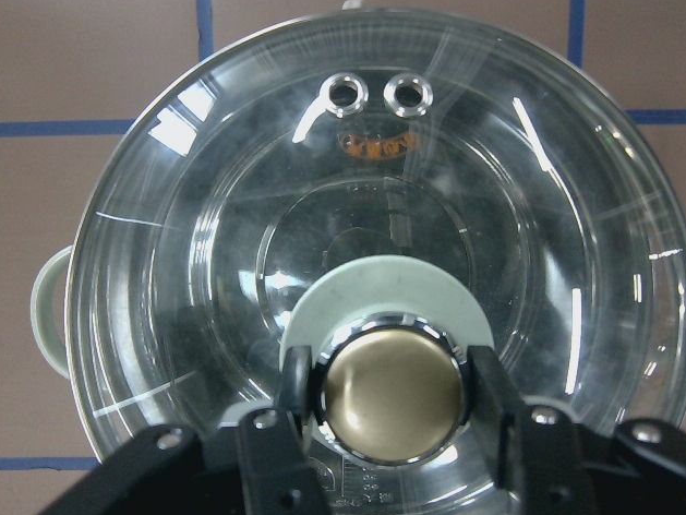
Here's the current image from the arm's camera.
1. What distance is the point at (525,458) from the camera at? Give it in cm. Number only.
9.5
2. What distance is the point at (454,44) from the camera at? Give it in cm. Number only.
18.3
3. What distance is the point at (128,342) from the camera at? Give it in cm. Number only.
20.3
4. What distance is the point at (656,96) from the camera at? Give it in cm. Number only.
32.9
5. What distance is the point at (666,67) from the camera at? Give it in cm. Number only.
32.7
6. What distance is the point at (605,180) from the camera at? Give it in cm. Number only.
19.3
7. Can you tell if the point at (554,62) is more than 10 centimetres away from the camera? Write 1 for yes and 0 for no.
1
